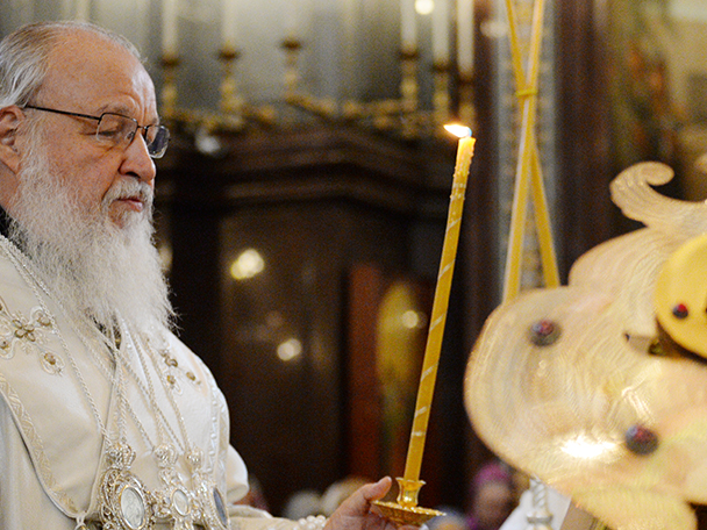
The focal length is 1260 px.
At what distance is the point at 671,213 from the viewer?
147 centimetres

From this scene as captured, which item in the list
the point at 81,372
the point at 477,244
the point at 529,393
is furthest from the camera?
the point at 477,244

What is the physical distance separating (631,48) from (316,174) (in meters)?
1.99

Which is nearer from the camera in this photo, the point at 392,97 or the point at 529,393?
the point at 529,393

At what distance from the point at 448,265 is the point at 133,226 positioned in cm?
92

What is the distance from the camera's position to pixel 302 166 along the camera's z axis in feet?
25.0

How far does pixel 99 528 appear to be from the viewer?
2.12 m

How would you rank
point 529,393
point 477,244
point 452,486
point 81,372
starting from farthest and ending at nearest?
1. point 452,486
2. point 477,244
3. point 81,372
4. point 529,393

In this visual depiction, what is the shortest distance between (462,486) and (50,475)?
18.0 ft

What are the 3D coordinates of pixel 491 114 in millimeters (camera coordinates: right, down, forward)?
(744, -812, 6799)

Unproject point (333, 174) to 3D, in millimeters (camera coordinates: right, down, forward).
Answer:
(-120, -539, 7588)

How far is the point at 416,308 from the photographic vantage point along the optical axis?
803cm

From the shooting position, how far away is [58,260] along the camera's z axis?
2.42 m

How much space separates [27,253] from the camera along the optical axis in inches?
95.4

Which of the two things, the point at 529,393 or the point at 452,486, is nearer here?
the point at 529,393

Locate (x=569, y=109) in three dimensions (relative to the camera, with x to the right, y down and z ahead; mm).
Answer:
(1161, -836, 6767)

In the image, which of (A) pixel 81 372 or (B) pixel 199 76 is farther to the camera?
(B) pixel 199 76

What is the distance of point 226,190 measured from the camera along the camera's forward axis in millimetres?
7918

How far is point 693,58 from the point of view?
277 inches

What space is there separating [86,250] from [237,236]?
5484mm

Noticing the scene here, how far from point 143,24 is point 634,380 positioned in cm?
723

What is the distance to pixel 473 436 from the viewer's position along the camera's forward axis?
6863 mm

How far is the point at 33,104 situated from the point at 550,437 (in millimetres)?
1440
